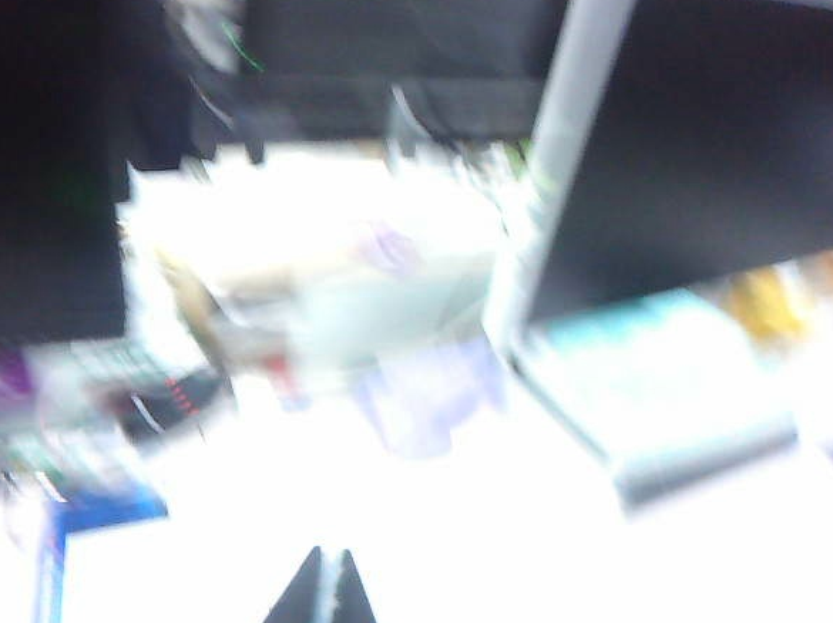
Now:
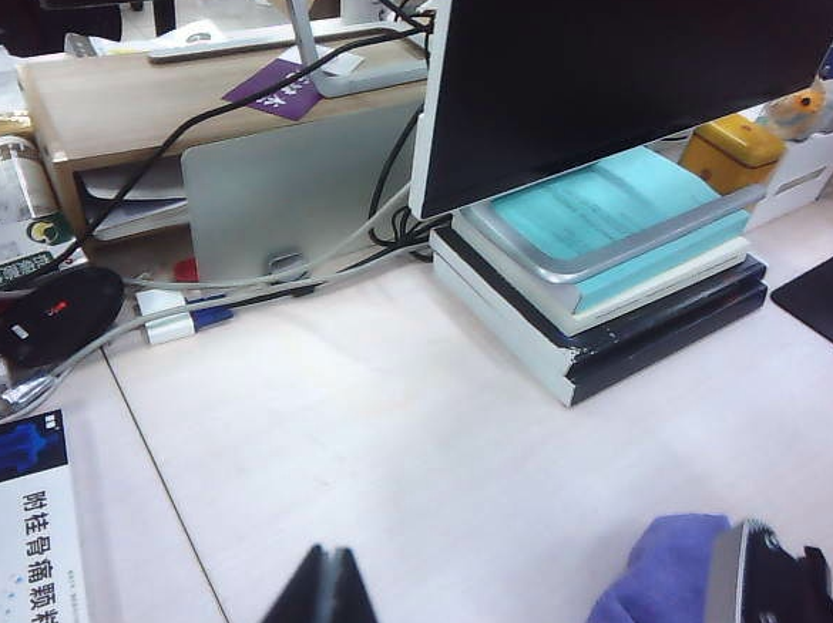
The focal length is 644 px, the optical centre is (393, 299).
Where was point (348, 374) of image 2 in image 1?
[409, 467]
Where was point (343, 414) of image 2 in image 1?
[404, 502]
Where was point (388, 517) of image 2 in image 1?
[442, 600]
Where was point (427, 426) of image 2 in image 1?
[480, 521]
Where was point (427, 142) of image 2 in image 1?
[504, 271]
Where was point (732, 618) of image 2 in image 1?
out of view
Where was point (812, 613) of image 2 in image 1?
out of view
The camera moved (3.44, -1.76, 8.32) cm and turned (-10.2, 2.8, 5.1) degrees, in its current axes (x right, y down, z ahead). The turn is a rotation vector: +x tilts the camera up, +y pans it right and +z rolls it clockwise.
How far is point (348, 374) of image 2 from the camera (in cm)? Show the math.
Same point in image 1: (409, 467)
Lens distortion: small
With the camera's turn undone = (409, 467) rotated by (10.2, -2.8, -5.1) degrees = (387, 348)
Shift in x = 387 - 348 = 39 px
Pixels from centre = 387 - 393 = -6 px
Depth = (focal length * move right - pixels from centre * move ahead) / shift = (644 * 3.44 - (-6) * 8.32) / 39 = (2215.36 - (-49.92)) / 39 = 2265.28 / 39 = 58.1 cm
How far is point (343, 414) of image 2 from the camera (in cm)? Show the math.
Same point in image 1: (404, 502)
Lens distortion: small
With the camera's turn undone = (404, 502) rotated by (10.2, -2.8, -5.1) degrees = (385, 381)
Shift in x = 385 - 343 = 42 px
Pixels from centre = 385 - 393 = -8 px
Depth = (focal length * move right - pixels from centre * move ahead) / shift = (644 * 3.44 - (-8) * 8.32) / 42 = (2215.36 - (-66.56)) / 42 = 2281.92 / 42 = 54.3 cm
